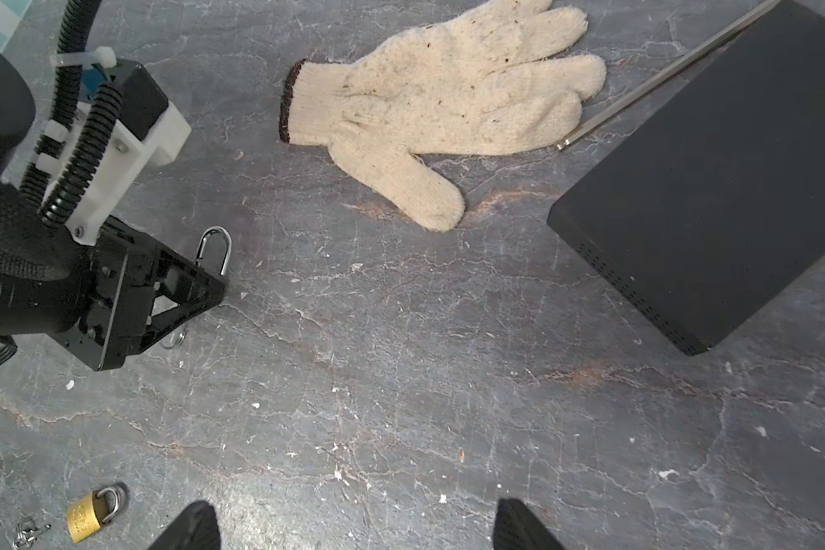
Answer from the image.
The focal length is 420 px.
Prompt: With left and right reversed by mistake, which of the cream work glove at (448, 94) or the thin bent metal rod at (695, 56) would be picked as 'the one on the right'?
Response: The cream work glove

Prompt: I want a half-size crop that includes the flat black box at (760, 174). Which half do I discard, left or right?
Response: Left

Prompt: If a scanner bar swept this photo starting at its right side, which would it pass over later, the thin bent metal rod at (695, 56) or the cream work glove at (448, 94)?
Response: The cream work glove

